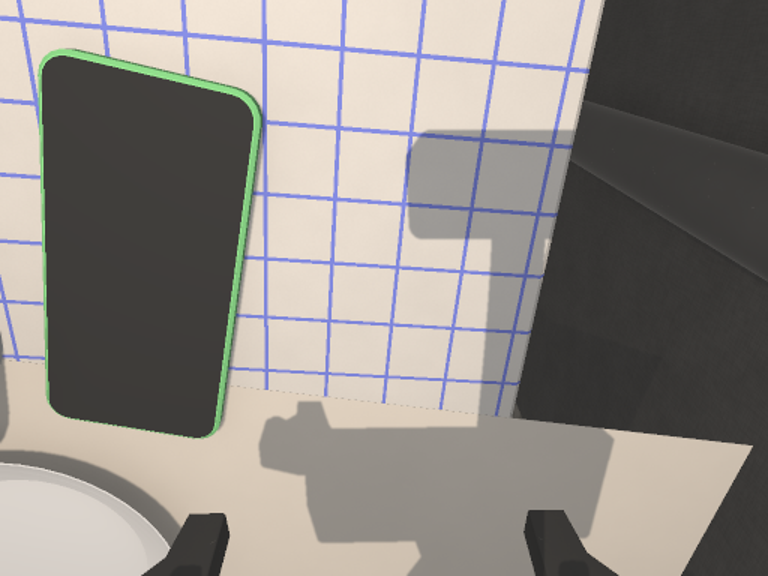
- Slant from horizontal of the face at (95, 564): 0 degrees
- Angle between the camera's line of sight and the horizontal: 65 degrees
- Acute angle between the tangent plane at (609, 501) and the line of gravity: 90 degrees
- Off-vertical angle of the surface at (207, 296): 90 degrees
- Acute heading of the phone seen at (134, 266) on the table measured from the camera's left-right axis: 77 degrees
